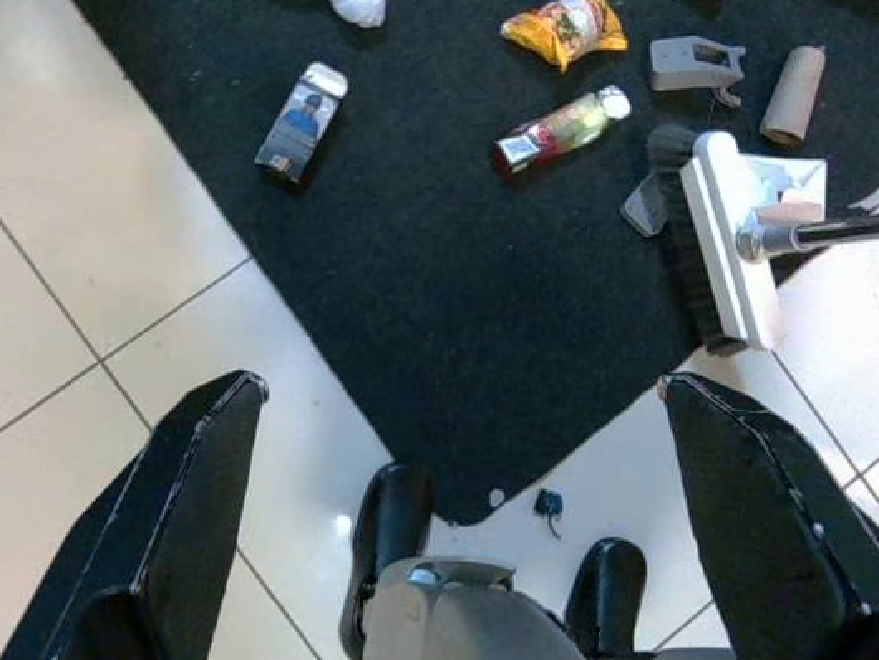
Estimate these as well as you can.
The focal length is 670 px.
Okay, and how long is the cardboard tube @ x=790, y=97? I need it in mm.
That's around 108 millimeters.

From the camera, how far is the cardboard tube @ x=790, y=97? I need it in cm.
It's 73.3 centimeters away.

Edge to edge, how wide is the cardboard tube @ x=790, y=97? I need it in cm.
Around 4.6 centimeters across.

